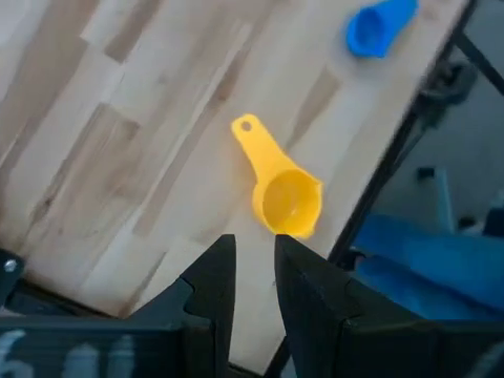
How far off are the gripper fingertips from the handle at pixel (269, 161)? In cm, please. Roughly is fine. 24
Side of the yellow measuring cup with respect to the end effector: left or right? right
How far should the end effector advance along its axis to be level with the yellow measuring cup? In cm, please. Roughly is fine. 26
